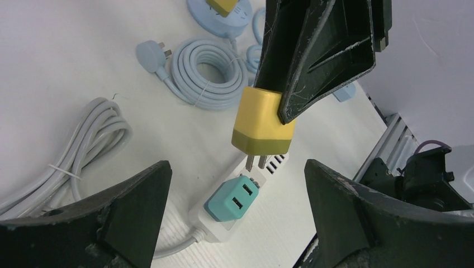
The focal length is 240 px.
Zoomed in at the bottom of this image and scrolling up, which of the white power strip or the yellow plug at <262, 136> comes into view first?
The white power strip.
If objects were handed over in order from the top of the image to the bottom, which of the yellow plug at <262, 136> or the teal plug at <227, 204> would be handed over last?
The teal plug.
